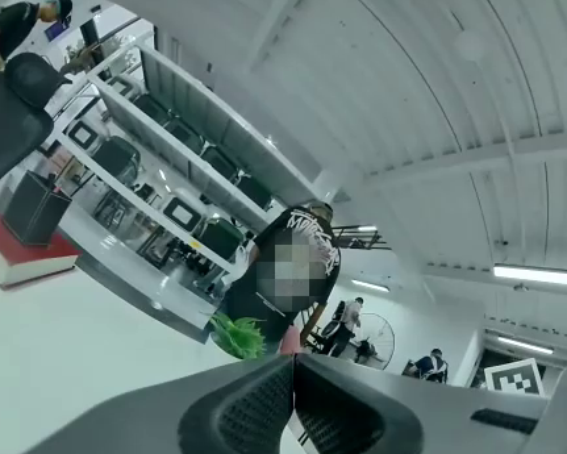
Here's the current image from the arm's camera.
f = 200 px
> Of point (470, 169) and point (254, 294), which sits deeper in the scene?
Point (470, 169)
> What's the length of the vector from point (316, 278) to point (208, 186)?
119 cm
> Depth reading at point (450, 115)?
130 cm
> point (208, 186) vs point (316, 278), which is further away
Point (208, 186)
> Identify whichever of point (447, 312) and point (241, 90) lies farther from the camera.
Point (447, 312)
